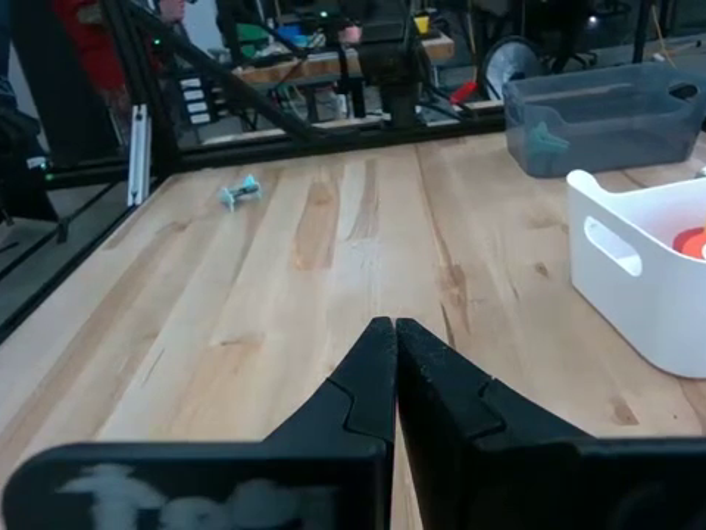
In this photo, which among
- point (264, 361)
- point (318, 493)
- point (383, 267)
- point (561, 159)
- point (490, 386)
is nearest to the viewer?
point (318, 493)

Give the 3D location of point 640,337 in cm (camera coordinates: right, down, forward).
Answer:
(17.3, 4.4, 28.4)

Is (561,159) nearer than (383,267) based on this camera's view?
No

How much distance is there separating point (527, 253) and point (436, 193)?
160 millimetres

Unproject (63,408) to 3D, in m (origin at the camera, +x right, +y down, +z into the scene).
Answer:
(-0.193, 0.096, 0.320)

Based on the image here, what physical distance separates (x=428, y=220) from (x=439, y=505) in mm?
421

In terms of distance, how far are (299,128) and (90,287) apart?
391 mm

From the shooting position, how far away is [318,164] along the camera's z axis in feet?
2.230

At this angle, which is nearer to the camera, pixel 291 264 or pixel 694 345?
pixel 694 345

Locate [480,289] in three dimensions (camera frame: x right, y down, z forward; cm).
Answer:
(9.8, 1.9, 36.9)

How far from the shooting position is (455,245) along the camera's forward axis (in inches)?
17.00

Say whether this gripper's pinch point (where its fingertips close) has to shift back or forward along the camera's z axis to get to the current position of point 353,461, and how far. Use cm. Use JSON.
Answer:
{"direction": "back", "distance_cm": 7.4}

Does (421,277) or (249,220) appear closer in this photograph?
(421,277)

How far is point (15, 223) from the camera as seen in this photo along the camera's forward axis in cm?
292.8

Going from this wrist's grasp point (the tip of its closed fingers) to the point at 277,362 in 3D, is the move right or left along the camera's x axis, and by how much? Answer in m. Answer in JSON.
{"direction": "left", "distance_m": 0.064}

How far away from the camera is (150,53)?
0.683 m

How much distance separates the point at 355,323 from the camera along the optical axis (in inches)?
14.02

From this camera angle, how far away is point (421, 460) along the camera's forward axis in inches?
3.34

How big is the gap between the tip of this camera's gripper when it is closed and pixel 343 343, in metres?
0.233

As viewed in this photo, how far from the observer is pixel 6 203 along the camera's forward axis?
2.850 meters

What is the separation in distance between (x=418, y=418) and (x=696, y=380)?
10.16 inches

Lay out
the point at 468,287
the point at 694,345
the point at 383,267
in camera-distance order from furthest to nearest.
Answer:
1. the point at 383,267
2. the point at 468,287
3. the point at 694,345

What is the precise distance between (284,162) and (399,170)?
18.6 centimetres

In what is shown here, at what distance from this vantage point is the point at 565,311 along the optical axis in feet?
1.090

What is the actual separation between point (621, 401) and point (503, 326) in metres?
0.088

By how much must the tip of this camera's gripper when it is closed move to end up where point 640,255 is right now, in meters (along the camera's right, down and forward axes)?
(0.147, -0.024, 0.152)

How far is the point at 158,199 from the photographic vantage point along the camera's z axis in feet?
2.123
